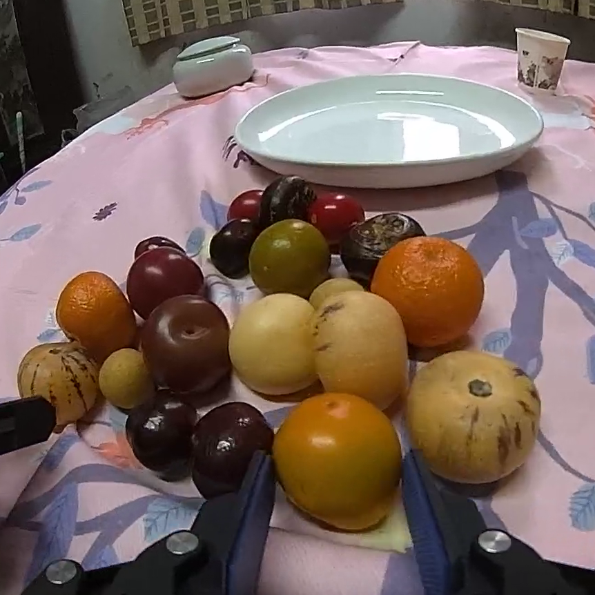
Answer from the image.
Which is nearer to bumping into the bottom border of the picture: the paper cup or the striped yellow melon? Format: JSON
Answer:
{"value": "the striped yellow melon"}
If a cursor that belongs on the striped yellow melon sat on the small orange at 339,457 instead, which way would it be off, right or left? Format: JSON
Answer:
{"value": "left"}
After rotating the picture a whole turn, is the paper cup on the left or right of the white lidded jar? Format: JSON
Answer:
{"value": "right"}
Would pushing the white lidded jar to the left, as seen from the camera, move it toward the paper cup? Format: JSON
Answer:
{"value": "no"}
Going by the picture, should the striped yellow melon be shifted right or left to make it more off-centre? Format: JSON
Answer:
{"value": "right"}
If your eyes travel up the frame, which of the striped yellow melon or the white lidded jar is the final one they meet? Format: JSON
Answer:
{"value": "the white lidded jar"}
